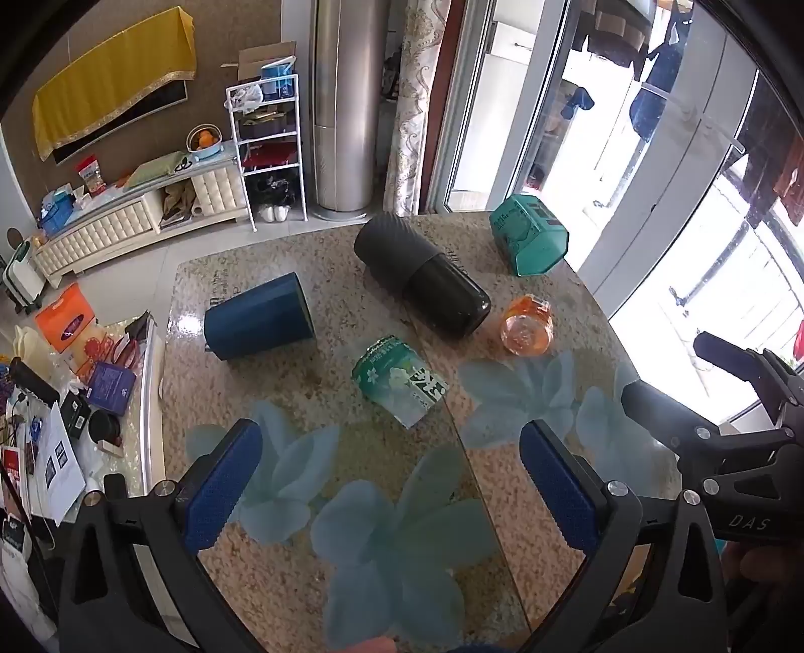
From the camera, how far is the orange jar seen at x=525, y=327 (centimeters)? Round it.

About 33cm

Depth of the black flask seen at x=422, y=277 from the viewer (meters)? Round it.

About 0.34m

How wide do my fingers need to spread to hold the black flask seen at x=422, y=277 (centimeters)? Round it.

About 7cm

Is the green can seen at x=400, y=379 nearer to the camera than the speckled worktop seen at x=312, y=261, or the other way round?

The green can

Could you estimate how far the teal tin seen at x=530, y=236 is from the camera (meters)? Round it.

About 0.38m

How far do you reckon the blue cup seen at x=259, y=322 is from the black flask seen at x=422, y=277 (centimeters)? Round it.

About 18cm

